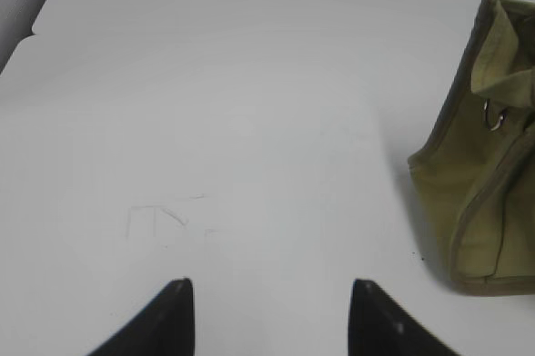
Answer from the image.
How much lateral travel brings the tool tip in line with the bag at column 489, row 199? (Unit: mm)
Best guess: 112 millimeters right.
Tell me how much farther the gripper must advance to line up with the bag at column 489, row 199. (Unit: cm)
I'd say 11.4 centimeters.
